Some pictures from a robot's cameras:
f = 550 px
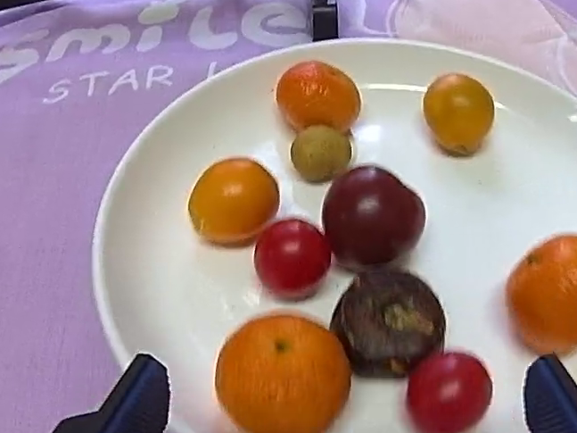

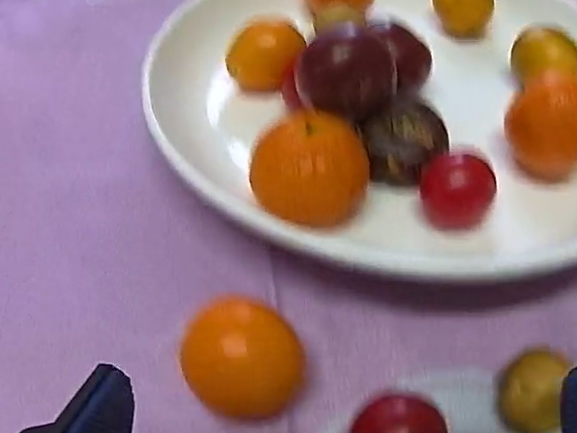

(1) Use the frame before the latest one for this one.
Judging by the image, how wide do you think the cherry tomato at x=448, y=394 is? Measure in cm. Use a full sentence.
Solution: For the cherry tomato at x=448, y=394, the width is 3.0 cm.
